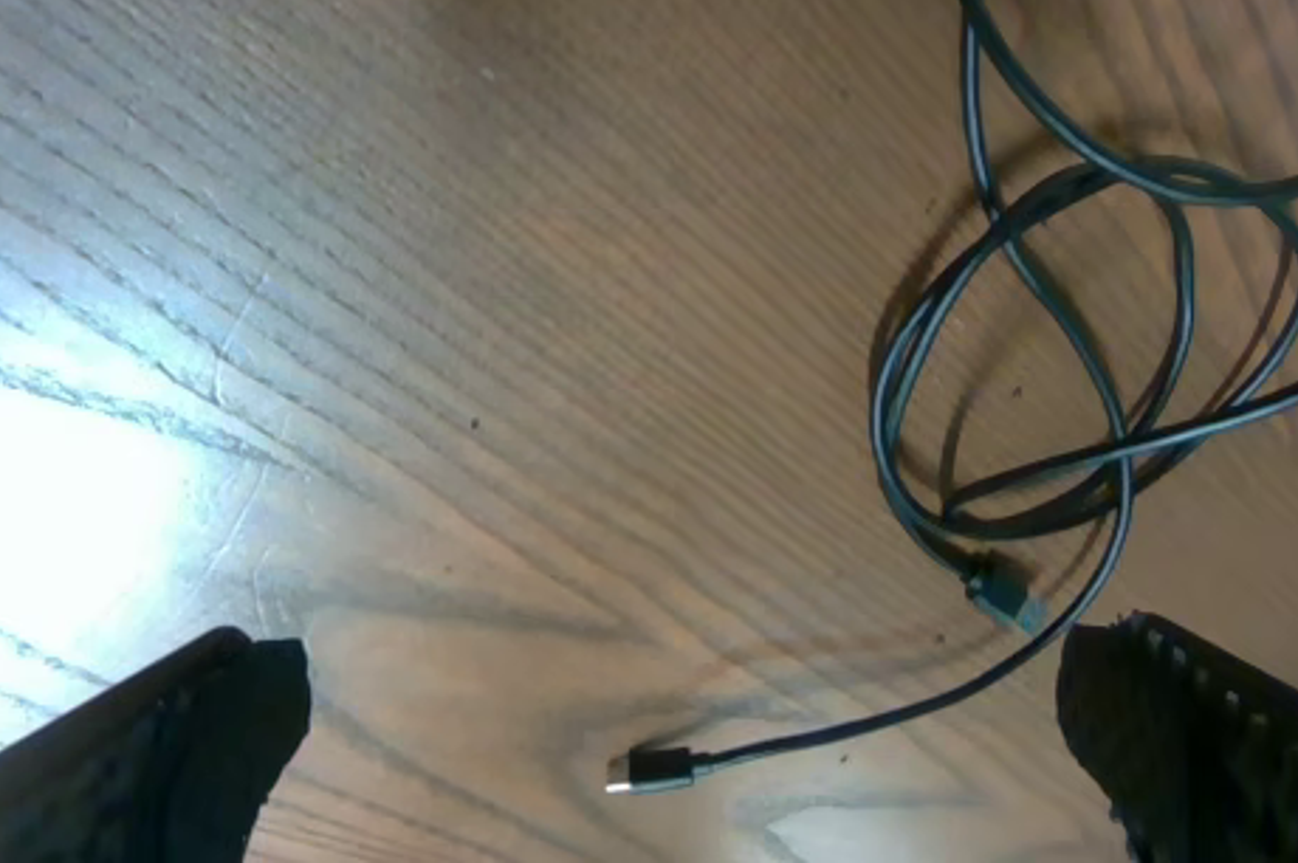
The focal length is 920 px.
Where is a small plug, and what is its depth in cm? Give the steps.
Location: (653, 768)
Edge pixels: (608, 771), (709, 771)
Size in the image = 709 - 608 = 101 px
Physical size: about 3.4 cm
Depth = focal length * physical size / size in the image = 920 * 3.4 / 101 = 31.0 cm
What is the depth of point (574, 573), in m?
0.25
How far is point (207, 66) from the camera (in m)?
0.17
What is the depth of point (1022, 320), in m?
0.26
